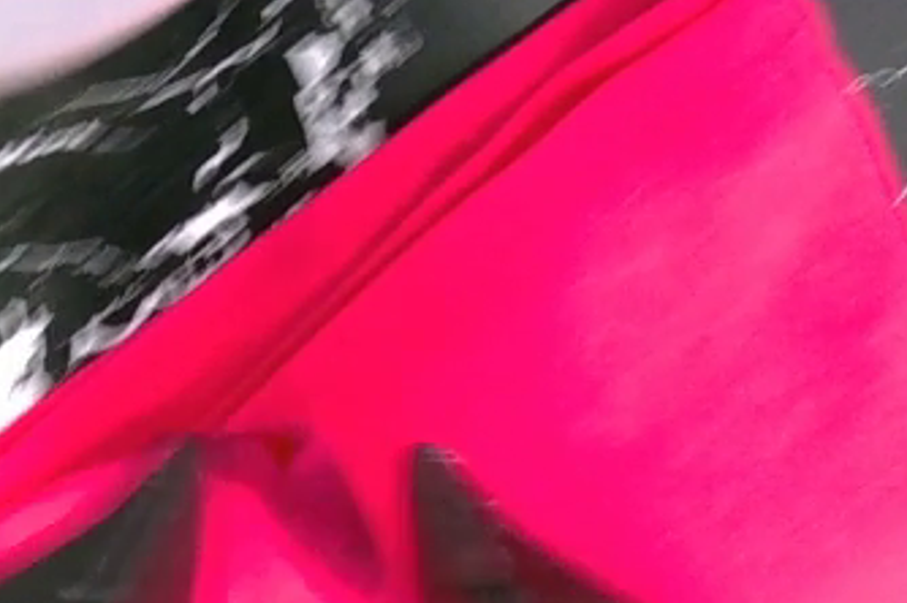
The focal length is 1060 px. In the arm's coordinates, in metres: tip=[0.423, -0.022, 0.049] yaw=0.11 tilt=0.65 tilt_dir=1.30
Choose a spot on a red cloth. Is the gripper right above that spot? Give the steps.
Red cloth: at (631, 281)
Where the gripper would land: (256, 403)
Error right in the picture ≈ 0.070 m
Error up in the picture ≈ 0.018 m
Picture right, in the arm's axes = (cos(yaw), sin(yaw)) = (cos(0.11), sin(0.11)) = (0.994, 0.110)
Picture up, in the arm's axes = (-sin(yaw), cos(yaw)) = (-0.110, 0.994)
Move = error right × picture right + error up × picture up = 0.070 × (0.994, 0.110) + 0.018 × (-0.110, 0.994) = (0.068, 0.026) m
Goal = tip + move = (0.423, -0.022) + (0.068, 0.026) = (0.491, 0.004) m
Distance to move = √(0.068² + 0.026²) = 0.073 m
Lined up (within 0.02 m)? 0.073 ≥ 0.02, so no
